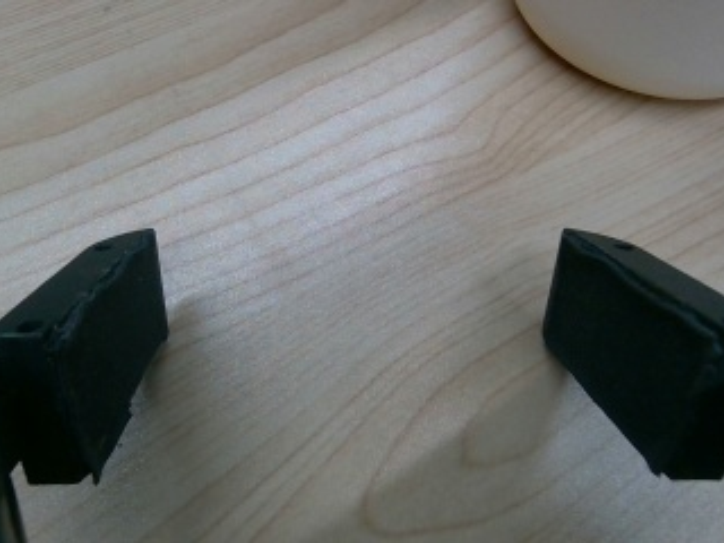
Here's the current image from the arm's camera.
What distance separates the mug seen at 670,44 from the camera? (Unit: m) 0.120
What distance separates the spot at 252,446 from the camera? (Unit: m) 0.092
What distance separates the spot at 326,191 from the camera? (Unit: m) 0.116
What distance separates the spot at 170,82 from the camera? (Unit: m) 0.126
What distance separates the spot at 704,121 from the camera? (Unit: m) 0.134
